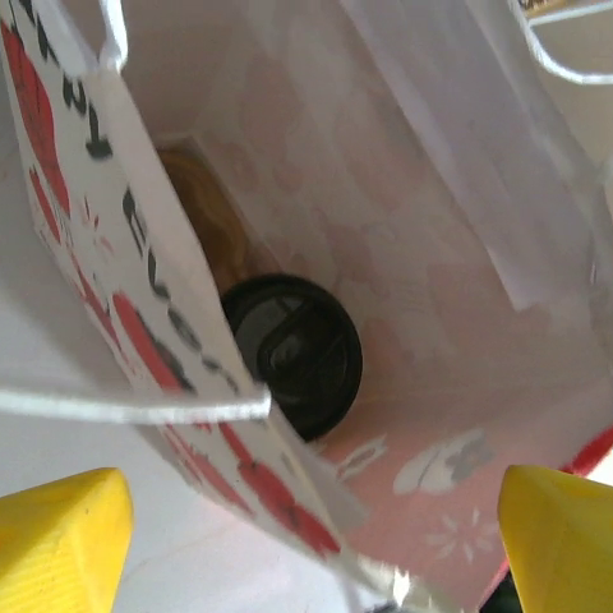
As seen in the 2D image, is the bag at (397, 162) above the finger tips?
yes
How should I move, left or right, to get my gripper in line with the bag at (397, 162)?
right
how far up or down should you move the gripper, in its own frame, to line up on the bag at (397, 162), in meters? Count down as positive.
-0.034
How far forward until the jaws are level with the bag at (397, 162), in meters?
0.153
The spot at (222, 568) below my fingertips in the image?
yes
